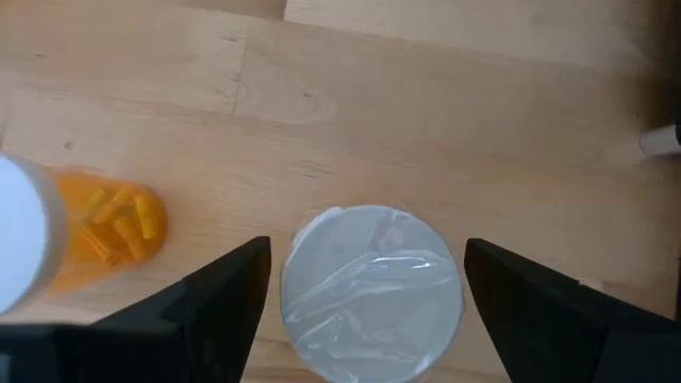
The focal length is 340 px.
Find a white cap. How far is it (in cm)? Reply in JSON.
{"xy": [34, 225], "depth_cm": 8.3}
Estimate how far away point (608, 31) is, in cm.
15.3
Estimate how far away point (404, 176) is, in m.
0.150
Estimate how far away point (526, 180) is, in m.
0.149
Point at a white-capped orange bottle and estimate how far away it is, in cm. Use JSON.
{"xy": [83, 218], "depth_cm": 10.3}
